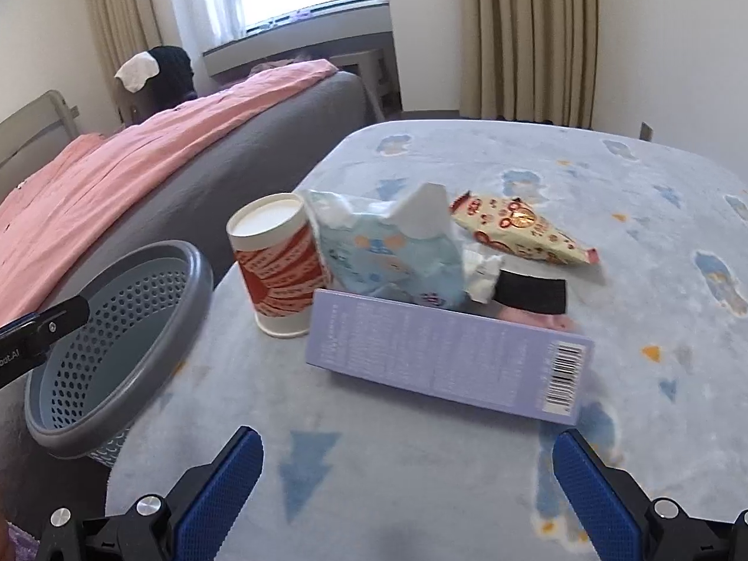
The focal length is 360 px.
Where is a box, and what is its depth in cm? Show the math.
Position in the image: (444, 357)
Edges: (439, 398), (456, 312)
Apparent size = sqrt((456 - 439)^2 + (398 - 312)^2) = 88 px
Real size: about 4.4 cm
Distance from the camera = focal length * real size / apparent size = 360 * 4.4 / 88 = 18.0 cm
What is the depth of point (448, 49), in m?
1.49
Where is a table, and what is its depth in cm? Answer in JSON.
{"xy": [704, 348], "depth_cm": 19.9}
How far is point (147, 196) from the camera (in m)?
0.44
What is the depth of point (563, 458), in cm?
10.1
